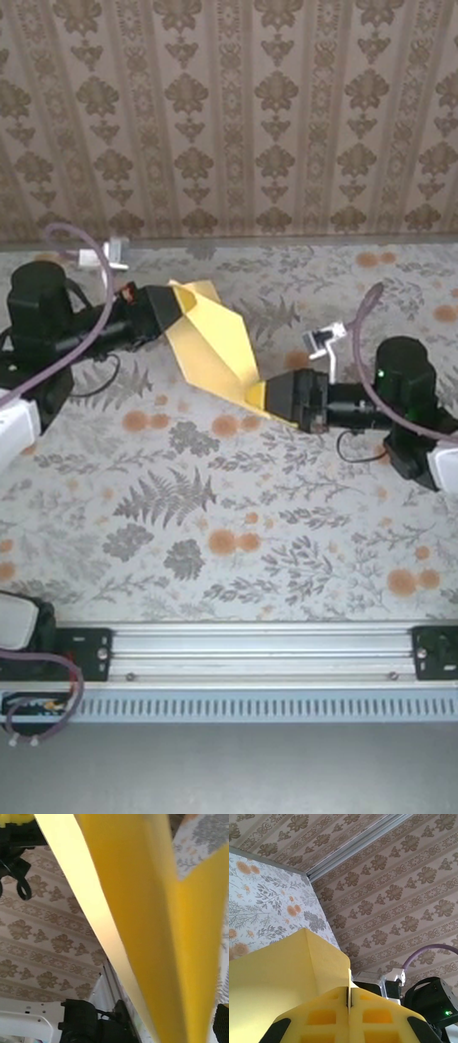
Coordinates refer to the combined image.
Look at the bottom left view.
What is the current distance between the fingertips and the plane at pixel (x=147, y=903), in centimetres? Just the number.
4.9

